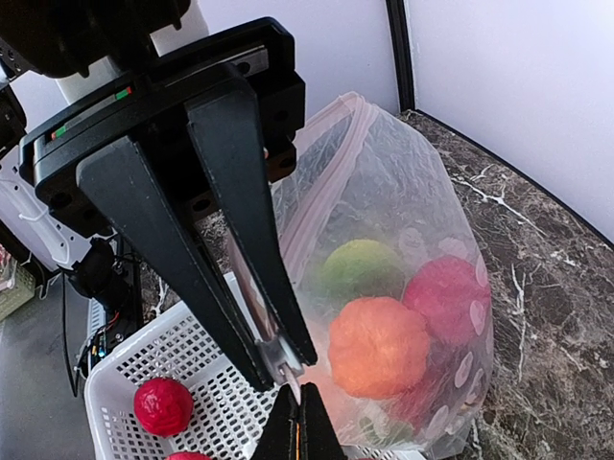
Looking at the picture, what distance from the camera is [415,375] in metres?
0.178

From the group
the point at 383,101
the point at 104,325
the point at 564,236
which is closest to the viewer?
the point at 564,236

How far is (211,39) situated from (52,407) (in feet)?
2.058

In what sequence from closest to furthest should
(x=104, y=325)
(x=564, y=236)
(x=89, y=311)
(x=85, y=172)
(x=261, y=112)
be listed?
1. (x=85, y=172)
2. (x=261, y=112)
3. (x=564, y=236)
4. (x=104, y=325)
5. (x=89, y=311)

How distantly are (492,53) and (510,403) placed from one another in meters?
0.551

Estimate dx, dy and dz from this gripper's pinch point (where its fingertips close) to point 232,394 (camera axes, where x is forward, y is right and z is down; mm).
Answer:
(276, -82, 152)

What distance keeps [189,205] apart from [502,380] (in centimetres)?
37.7

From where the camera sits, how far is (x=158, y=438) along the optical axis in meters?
0.324

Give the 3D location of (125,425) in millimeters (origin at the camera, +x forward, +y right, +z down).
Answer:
(302, -203, 228)

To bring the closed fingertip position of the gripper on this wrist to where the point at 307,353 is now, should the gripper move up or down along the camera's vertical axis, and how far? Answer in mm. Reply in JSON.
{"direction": "up", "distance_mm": 19}

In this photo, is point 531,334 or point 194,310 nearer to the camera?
point 194,310

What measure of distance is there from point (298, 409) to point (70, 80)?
121 mm

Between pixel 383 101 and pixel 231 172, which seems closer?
pixel 231 172

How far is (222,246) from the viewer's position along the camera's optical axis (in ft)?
1.856

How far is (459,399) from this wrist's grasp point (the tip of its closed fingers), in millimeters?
161

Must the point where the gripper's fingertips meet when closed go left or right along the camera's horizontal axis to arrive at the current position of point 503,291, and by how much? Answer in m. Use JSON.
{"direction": "right", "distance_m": 0.273}

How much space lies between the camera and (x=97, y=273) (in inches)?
17.15

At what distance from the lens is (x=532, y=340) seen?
31.8cm

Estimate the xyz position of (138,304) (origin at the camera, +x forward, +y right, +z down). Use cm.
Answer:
(51.5, -27.6, 12.7)

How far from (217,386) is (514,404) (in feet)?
1.184

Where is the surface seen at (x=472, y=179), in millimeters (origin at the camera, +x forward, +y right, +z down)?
(526, 311, -91)

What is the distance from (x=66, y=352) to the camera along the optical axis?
486mm

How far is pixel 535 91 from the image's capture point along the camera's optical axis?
0.412 metres

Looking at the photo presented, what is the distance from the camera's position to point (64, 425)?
1.236ft

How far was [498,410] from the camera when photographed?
28.0cm

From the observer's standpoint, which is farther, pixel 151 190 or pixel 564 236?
pixel 564 236

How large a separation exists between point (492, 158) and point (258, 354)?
62.8 cm
